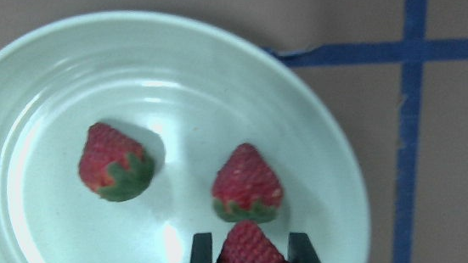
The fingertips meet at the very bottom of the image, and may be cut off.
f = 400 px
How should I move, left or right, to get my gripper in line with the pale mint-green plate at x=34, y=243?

Left, I think.

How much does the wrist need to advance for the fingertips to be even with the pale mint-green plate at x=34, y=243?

Something like 4.2 centimetres.

